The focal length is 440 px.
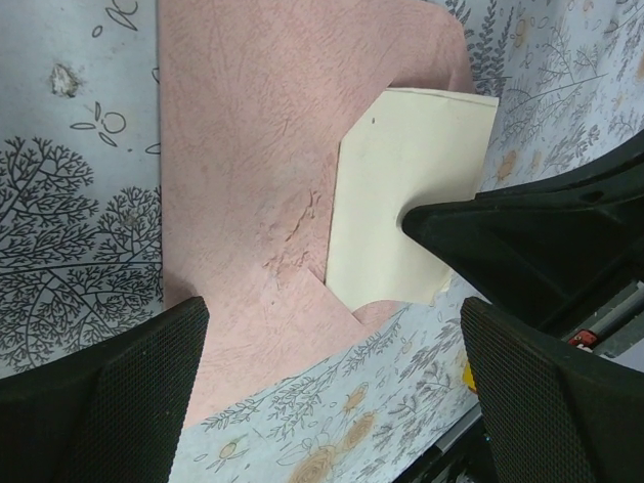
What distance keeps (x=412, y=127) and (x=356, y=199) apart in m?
0.038

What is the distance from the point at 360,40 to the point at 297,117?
0.119 feet

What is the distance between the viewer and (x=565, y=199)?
17.7cm

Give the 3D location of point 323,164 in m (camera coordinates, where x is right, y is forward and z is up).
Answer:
(0.001, 0.165, 0.029)

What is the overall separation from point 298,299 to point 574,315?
4.55 inches

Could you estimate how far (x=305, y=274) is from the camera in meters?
0.185

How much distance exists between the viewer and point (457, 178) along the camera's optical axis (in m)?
0.202

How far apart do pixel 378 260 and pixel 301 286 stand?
45 millimetres

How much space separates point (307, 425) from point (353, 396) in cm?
3.6

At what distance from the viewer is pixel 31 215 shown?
0.110 meters

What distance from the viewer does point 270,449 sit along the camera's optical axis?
22.6 centimetres

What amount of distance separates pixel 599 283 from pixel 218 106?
0.160 metres

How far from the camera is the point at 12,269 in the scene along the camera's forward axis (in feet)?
0.367

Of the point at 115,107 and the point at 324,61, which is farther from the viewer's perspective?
the point at 324,61

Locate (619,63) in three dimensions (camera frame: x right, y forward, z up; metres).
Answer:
(0.238, 0.338, 0.142)

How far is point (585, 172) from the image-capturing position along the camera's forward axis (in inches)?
7.43

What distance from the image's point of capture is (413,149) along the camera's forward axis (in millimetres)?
191

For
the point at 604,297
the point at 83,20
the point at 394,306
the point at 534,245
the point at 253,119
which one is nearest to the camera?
the point at 83,20

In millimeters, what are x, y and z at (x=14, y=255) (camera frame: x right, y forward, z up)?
(-75, 111, -3)

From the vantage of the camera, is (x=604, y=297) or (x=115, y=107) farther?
(x=604, y=297)

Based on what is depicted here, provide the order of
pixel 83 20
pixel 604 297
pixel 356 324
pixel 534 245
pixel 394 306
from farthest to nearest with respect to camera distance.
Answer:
pixel 394 306, pixel 356 324, pixel 534 245, pixel 604 297, pixel 83 20

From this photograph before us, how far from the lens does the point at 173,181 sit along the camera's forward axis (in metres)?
0.130

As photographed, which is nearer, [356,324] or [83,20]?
[83,20]
